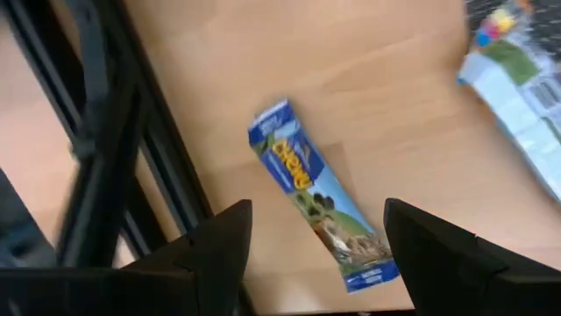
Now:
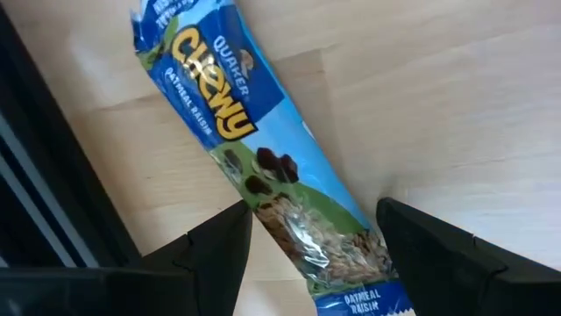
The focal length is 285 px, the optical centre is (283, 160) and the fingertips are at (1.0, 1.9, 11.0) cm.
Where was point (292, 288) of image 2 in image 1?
[327, 271]
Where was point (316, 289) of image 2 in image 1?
[345, 271]
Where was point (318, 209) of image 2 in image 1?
[345, 222]
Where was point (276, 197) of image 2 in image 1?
[323, 217]
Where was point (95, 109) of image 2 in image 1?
[216, 172]
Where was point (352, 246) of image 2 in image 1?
[364, 241]
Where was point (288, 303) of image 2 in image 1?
[325, 282]
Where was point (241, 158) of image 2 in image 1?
[305, 198]
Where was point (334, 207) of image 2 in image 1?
[354, 221]
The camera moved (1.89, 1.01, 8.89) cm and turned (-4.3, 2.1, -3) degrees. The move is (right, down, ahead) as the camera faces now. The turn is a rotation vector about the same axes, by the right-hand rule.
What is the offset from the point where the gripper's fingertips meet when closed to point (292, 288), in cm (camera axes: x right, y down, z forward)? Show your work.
In image 1: (327, 271)
Lens distortion: small
Without the rotation = (327, 271) rotated by (4.3, -2.1, 3) degrees = (310, 248)
Shift in y = 248 - 288 = -40 px
Pixels from centre = 248 - 160 = 88 px
Depth = (focal length * move down - pixels from centre * move ahead) / shift = (285 * 1.01 - 88 * 8.89) / (-40) = (287.85 - 782.32) / (-40) = -494.47 / (-40) = 12.4 cm
Right of the camera = (x - centre x) * depth / focal length = (292 - 283) * 12.4 / 285 = 0.4 cm
Down from the camera = (y - centre y) * depth / focal length = (288 - 160) * 12.4 / 285 = 5.6 cm
From the fingertips = (right, down, depth) - fingertips = (0.4, 5.6, 12.4) - (1.0, 1.9, 11.0) = (-0.6, 3.7, 1.4) cm
Is that point where the fingertips would close? no
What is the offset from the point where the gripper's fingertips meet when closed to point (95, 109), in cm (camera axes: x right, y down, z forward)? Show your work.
In image 1: (216, 172)
Lens distortion: small
Without the rotation = (216, 172) rotated by (4.3, -2.1, 3) degrees = (205, 147)
Shift in x = 205 - 95 = 110 px
Pixels from centre = 205 - 283 = -78 px
Depth = (focal length * move right - pixels from centre * move ahead) / shift = (285 * 1.89 - (-78) * 8.89) / 110 = (538.65 - (-693.42)) / 110 = 1232.07 / 110 = 11.2 cm
Right of the camera = (x - centre x) * depth / focal length = (95 - 283) * 11.2 / 285 = -7.4 cm
Down from the camera = (y - centre y) * depth / focal length = (109 - 160) * 11.2 / 285 = -2.0 cm
From the fingertips = (right, down, depth) - fingertips = (-7.4, -2.0, 11.2) - (1.0, 1.9, 11.0) = (-8.4, -3.9, 0.2) cm
Is that point where the fingertips would close? no
